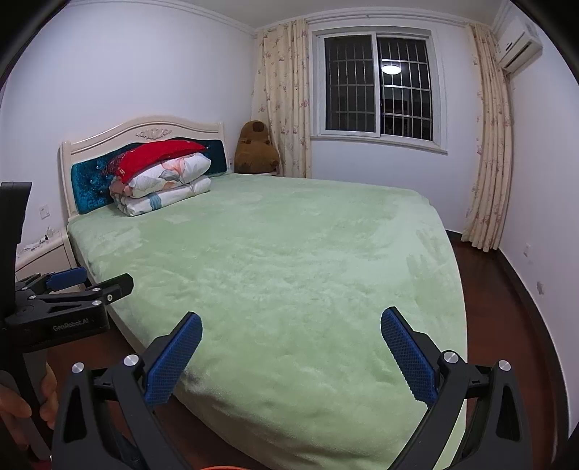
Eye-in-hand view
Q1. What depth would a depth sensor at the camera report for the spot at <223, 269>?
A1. approx. 19.4 inches

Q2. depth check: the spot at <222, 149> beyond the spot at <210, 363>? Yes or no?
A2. yes

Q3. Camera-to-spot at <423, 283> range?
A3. approx. 16.4 inches

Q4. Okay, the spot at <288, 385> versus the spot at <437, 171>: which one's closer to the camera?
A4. the spot at <288, 385>

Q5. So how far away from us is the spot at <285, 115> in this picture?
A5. approx. 89.6 inches

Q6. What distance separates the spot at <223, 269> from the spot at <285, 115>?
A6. approx. 95.5 inches

